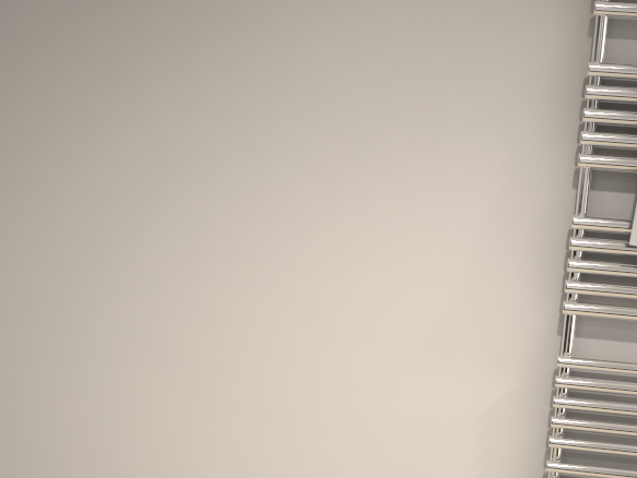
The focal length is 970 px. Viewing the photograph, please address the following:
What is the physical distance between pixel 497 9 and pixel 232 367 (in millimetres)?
742

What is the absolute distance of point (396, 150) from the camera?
156 centimetres

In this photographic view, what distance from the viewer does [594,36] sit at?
1447mm

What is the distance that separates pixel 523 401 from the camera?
1591 millimetres

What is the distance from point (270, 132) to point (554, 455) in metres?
0.71

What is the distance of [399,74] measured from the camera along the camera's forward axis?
5.04 ft

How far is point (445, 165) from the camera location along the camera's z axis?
5.07 feet

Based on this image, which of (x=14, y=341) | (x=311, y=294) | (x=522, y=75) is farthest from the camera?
(x=14, y=341)

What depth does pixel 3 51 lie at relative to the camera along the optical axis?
5.44 ft

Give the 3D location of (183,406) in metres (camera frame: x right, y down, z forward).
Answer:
(-0.24, 0.29, 1.71)

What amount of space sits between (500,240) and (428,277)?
13 centimetres

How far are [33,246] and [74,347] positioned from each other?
7.5 inches

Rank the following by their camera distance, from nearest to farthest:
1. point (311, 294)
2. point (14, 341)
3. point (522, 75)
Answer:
point (522, 75) → point (311, 294) → point (14, 341)

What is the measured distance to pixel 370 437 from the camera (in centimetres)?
165

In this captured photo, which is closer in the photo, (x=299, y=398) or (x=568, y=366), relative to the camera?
(x=568, y=366)

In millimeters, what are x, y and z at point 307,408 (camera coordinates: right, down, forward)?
(-18, 293, 1668)

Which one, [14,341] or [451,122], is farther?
[14,341]

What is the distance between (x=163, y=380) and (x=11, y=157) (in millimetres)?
458

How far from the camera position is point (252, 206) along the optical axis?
5.32 feet

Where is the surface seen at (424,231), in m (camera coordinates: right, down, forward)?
(0.17, -0.01, 1.57)

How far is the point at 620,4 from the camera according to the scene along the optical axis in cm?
141

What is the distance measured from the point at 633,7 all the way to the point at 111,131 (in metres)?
0.86
